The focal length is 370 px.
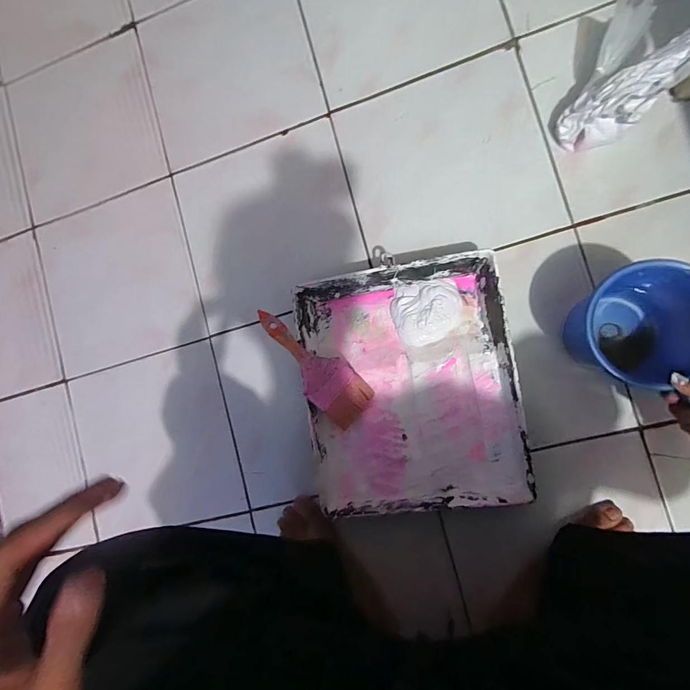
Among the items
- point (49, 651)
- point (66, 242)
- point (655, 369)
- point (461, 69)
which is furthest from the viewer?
point (66, 242)

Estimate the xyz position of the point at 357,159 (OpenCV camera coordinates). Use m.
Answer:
(0.021, -0.303, 0.604)

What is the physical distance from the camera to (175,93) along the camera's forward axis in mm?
668

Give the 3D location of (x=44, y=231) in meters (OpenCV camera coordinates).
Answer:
(-0.565, -0.214, 0.696)

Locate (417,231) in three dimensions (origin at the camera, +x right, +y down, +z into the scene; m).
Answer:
(0.117, -0.182, 0.594)

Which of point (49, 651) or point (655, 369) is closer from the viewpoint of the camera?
point (49, 651)

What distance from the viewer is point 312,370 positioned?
532 mm

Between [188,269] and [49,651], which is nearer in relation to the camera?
[49,651]

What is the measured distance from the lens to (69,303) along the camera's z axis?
68.4cm

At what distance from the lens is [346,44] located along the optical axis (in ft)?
1.919

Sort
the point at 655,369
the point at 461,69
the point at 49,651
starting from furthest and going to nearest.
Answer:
the point at 461,69 → the point at 655,369 → the point at 49,651

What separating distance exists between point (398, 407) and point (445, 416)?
6.9 cm

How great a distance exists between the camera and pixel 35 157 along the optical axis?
0.716 metres

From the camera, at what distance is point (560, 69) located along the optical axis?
0.552 metres

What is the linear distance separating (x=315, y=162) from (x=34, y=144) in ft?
1.850

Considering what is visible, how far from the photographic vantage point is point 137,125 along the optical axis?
667 mm

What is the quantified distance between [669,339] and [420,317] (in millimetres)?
305

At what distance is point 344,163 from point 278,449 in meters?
0.484

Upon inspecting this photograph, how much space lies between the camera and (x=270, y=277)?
628mm

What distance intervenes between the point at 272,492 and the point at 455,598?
314mm

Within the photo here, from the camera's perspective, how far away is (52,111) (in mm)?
699

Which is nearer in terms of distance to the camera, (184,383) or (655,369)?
(655,369)

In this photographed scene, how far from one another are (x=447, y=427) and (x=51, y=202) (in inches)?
32.63
